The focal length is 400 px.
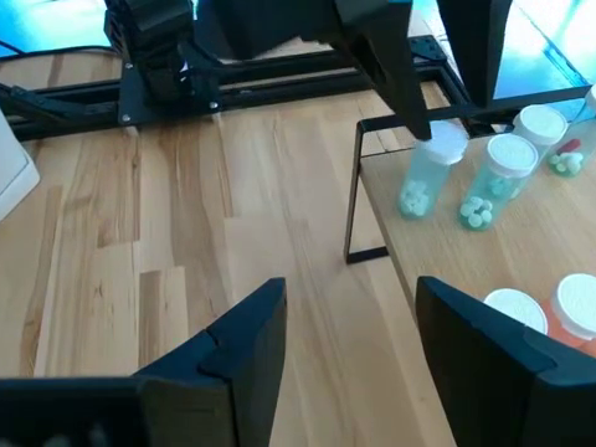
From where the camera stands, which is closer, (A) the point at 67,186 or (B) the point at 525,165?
(B) the point at 525,165

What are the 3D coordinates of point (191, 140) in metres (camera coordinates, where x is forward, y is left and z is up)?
(0.505, 0.131, 0.102)

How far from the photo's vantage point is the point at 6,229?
0.440 m

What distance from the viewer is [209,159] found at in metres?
0.487

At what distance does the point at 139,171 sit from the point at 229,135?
0.114m

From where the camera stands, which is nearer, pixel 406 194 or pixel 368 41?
pixel 368 41

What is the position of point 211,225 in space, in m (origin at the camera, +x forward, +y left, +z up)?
(0.434, 0.091, -0.002)

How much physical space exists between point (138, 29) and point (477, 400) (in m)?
0.459

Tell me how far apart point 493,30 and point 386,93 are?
59 mm

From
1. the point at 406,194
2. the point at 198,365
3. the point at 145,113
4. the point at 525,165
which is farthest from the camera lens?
the point at 145,113

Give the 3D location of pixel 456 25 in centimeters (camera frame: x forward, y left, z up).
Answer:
(19.5, -7.9, 9.9)

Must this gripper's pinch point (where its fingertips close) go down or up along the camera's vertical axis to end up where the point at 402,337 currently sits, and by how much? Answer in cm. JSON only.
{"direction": "down", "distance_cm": 8.4}

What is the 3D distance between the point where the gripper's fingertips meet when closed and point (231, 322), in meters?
0.042

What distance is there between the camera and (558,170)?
27.2 cm

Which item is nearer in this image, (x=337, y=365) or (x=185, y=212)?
(x=337, y=365)

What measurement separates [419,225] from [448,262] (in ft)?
0.100

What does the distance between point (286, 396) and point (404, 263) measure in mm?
171

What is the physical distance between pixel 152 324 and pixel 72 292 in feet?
0.295

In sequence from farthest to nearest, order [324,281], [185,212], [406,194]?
[185,212]
[324,281]
[406,194]

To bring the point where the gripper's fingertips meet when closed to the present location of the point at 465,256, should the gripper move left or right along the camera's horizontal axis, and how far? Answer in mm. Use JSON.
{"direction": "right", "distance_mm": 85}

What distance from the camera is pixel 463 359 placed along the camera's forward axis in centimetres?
7.7

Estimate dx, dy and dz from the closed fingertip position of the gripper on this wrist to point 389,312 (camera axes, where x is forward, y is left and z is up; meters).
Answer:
(0.264, -0.069, -0.064)

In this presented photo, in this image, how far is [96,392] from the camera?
3.6 centimetres

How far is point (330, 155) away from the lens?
486mm

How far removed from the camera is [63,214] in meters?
0.449

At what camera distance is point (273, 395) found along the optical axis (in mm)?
89

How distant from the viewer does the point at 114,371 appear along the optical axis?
353mm
